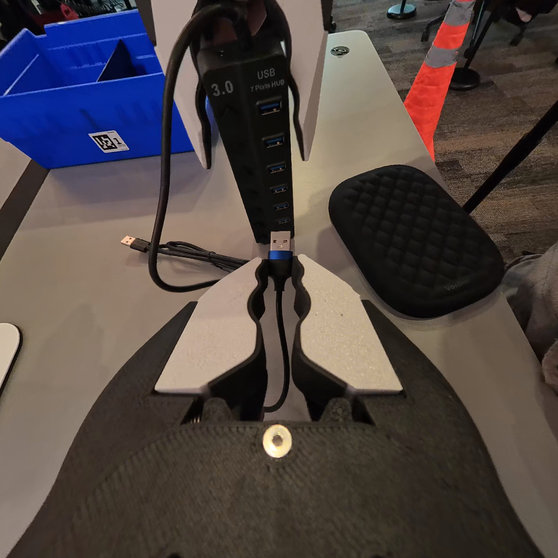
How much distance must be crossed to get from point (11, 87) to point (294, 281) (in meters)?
0.533

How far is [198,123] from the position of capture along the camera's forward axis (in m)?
0.146

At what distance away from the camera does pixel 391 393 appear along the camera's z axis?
62 millimetres

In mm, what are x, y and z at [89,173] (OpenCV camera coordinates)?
(-293, -164, 362)

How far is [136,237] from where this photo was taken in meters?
0.297

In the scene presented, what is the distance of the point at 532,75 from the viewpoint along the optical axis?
155.9cm

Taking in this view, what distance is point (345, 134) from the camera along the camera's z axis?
34.6 centimetres

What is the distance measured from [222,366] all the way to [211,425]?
0.018 metres

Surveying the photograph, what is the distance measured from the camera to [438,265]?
0.223 metres

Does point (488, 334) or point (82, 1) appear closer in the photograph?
point (488, 334)

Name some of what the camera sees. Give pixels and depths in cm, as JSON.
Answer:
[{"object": "hub", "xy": [257, 144], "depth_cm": 15.4}, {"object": "plug", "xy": [280, 241], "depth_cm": 14.2}, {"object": "worktop", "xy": [89, 302], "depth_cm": 26.3}]

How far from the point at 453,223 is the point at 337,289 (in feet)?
0.716

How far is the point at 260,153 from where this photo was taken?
0.526ft

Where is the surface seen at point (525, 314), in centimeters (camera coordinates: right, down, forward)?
(23.0, 3.3, 21.9)

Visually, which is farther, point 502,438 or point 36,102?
point 36,102

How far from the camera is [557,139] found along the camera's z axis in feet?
4.244

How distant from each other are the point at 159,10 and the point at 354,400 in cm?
19.6

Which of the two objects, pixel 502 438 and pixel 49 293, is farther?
pixel 49 293
